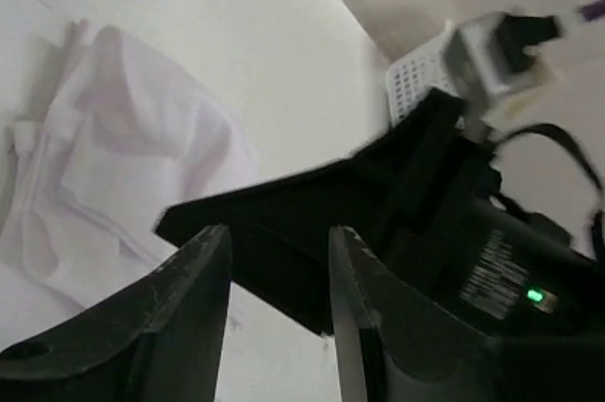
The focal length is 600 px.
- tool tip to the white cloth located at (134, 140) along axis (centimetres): 16
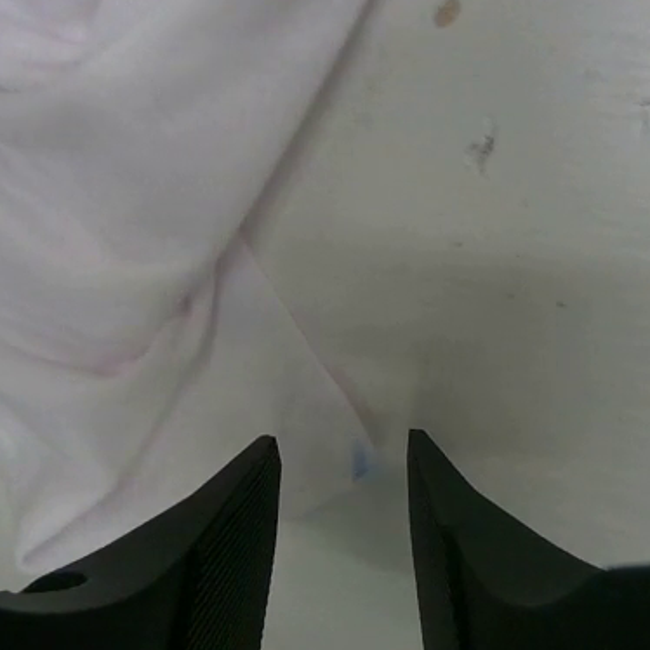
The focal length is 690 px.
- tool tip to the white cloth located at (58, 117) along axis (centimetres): 7
